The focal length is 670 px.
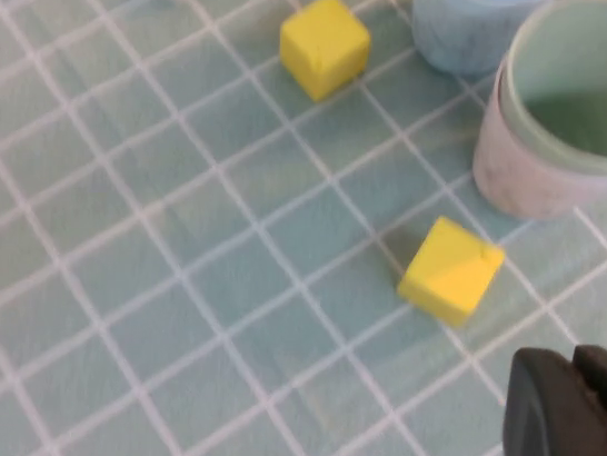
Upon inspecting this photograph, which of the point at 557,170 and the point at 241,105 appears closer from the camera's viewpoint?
the point at 557,170

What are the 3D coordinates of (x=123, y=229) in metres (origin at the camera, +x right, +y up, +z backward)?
(-0.095, -0.001, -0.359)

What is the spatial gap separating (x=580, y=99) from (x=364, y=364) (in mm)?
167

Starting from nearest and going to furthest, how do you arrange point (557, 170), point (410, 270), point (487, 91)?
point (557, 170) < point (410, 270) < point (487, 91)

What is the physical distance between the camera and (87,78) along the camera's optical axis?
1.283ft

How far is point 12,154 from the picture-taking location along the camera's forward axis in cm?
37.4

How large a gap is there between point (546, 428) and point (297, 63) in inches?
12.03

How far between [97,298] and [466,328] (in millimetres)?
187

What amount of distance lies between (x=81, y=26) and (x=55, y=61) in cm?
2.8

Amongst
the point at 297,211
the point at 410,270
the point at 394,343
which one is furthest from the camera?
the point at 297,211

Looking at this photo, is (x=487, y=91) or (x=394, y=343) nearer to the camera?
(x=394, y=343)

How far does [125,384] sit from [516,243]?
0.212m

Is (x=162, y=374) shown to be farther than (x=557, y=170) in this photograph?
Yes

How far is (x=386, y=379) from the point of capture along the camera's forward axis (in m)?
0.332

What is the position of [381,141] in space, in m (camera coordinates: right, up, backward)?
(0.044, 0.048, -0.377)

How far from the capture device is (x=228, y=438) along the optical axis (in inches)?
12.68

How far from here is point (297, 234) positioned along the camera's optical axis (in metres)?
0.358

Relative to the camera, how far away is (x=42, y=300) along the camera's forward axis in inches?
13.60

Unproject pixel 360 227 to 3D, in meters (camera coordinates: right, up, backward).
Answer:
(0.031, 0.000, -0.360)

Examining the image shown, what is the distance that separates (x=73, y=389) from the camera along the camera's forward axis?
1.083 feet

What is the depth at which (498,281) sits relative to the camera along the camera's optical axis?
0.349 m

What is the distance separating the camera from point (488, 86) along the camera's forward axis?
389 millimetres

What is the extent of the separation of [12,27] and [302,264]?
225mm
